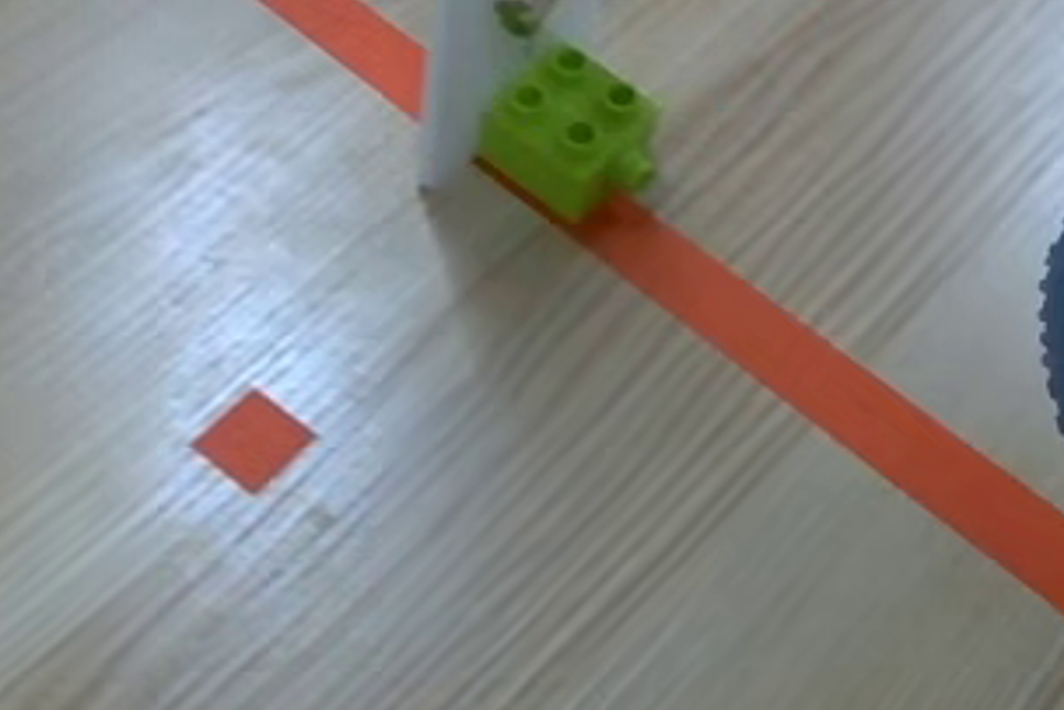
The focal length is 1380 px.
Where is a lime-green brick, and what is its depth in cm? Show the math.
Pixel: (572, 124)
Edges: (504, 85), (642, 186)
Size in the image = sqrt((642 - 504)**2 + (186 - 85)**2) = 171 px
Physical size ~ 4.2 cm
Distance = focal length * physical size / size in the image = 1380 * 4.2 / 171 = 33.9 cm
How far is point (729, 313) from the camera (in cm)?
32.4
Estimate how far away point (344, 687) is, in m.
0.273
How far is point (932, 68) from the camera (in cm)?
37.1
